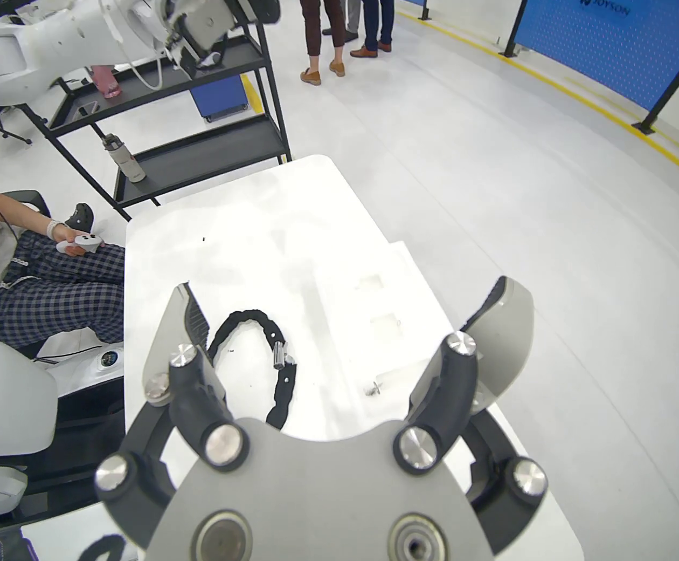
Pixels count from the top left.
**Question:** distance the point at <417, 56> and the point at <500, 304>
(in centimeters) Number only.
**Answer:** 318.3

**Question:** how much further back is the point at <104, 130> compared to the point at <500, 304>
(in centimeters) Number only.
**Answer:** 185.2

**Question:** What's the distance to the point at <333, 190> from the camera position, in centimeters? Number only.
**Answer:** 66.3

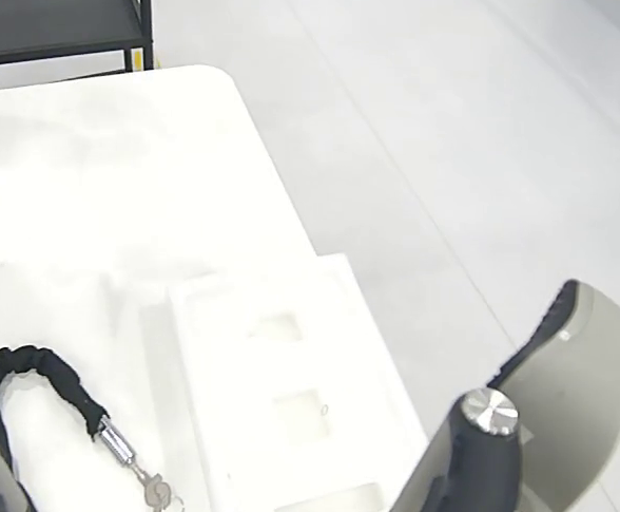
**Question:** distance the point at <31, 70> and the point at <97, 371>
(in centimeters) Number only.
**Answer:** 127.1

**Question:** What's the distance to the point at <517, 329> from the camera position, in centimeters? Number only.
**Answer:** 132.9

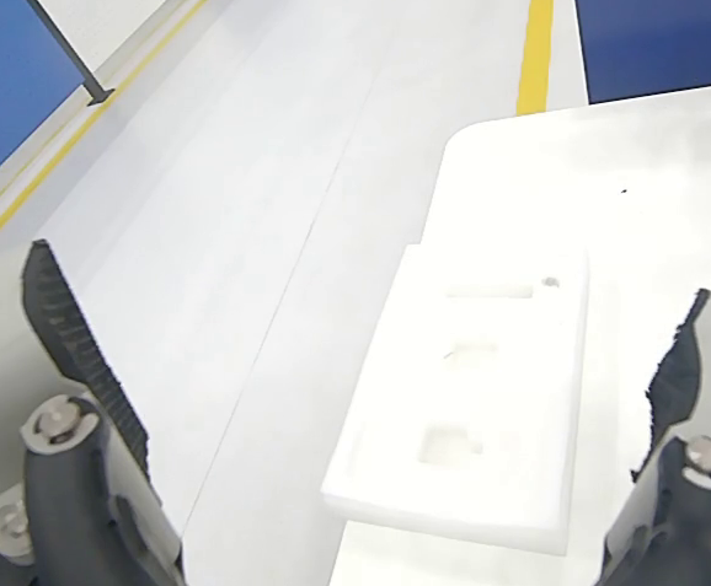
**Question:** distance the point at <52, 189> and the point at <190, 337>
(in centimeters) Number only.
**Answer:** 162.2

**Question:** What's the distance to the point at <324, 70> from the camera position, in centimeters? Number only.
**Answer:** 260.1

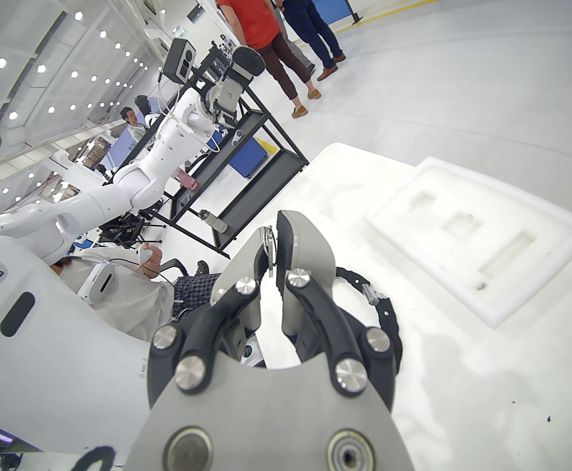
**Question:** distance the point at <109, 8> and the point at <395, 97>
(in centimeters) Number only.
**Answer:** 531.9

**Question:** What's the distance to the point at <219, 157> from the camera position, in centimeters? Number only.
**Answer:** 122.2

